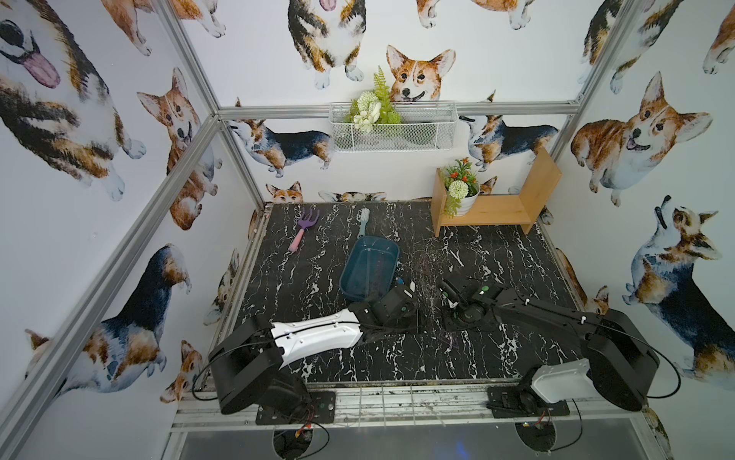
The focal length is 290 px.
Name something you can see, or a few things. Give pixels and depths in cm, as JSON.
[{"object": "purple pink toy fork", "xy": [305, 222], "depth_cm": 117.5}, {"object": "teal plastic storage box", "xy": [369, 267], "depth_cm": 102.9}, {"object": "wooden corner shelf", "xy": [536, 185], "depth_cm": 107.6}, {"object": "potted flower white pot", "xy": [462, 184], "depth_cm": 96.1}]
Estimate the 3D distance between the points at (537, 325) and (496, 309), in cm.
8.1
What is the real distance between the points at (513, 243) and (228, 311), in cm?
105.3
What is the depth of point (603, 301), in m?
0.897
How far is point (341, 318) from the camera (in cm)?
56.6
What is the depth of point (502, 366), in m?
0.820
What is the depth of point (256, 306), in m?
0.940
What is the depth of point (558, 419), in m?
0.736
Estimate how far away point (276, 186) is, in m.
1.205
